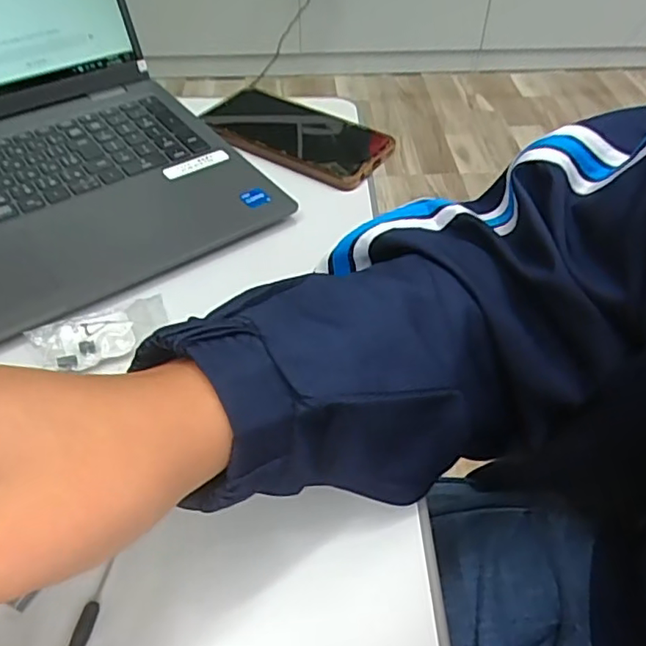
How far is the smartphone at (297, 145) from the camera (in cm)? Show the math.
Edge pixels: (209, 108), (377, 167)
True size across the line of sight ≈ 14.9 cm
Size in pixels = √((377 - 209)² + (167 - 108)²) = 178 px
Focal length ≈ 590 px
Distance = focal length · true size / size in pixels = 590 · 14.9 / 178 = 49.4 cm
